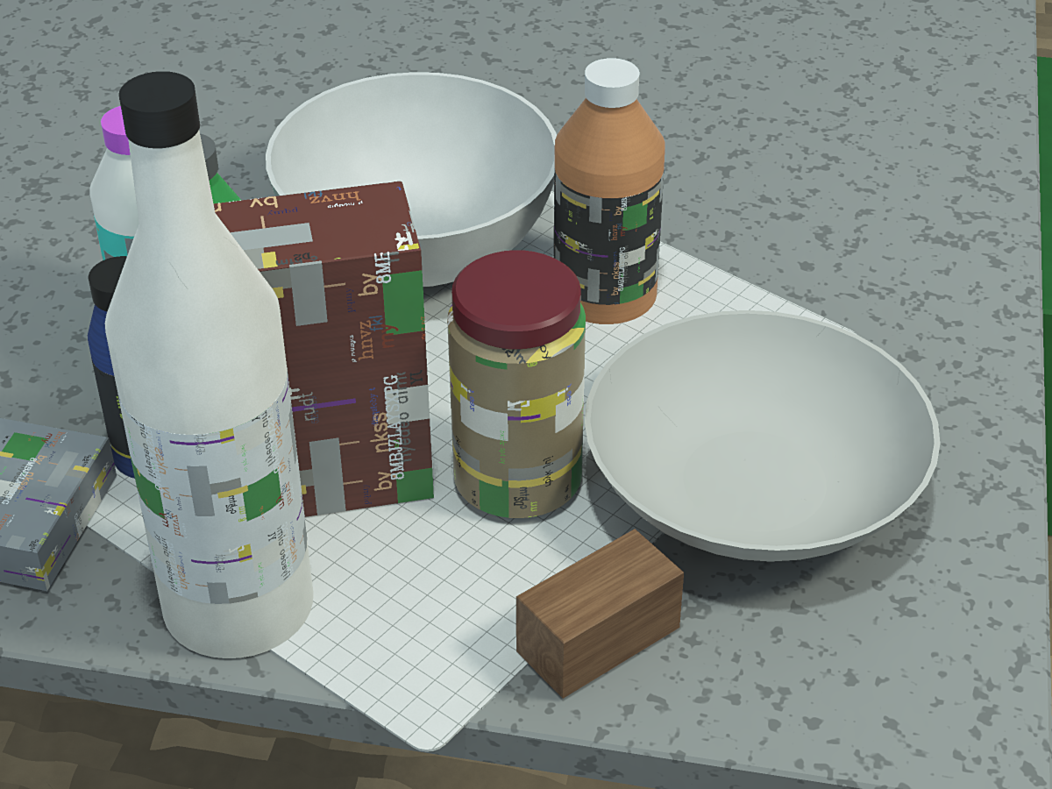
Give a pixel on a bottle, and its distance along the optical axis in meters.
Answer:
(204, 397), 0.793 meters

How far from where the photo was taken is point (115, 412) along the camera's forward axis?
97.1cm

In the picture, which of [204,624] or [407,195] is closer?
[204,624]

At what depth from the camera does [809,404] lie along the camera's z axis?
1.025m

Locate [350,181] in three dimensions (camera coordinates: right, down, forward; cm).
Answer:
(-11.2, -13.5, 117.4)

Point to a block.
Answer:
[598, 612]

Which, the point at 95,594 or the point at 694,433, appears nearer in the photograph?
the point at 95,594

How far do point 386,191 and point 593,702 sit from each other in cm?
26.9

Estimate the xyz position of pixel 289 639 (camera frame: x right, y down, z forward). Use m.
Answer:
(-0.117, 0.121, 0.916)

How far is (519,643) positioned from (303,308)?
0.634ft

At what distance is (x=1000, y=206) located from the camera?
118.7cm

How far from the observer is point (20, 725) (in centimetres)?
205.6

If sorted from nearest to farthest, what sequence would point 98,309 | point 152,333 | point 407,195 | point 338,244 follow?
point 152,333
point 338,244
point 98,309
point 407,195

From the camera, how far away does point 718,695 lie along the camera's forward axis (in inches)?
35.06

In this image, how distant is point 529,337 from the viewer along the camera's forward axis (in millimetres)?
891

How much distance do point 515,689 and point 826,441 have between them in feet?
0.780

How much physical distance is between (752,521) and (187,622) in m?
0.296

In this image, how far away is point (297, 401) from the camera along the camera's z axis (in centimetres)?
92.3

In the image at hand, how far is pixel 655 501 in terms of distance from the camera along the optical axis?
3.189 ft
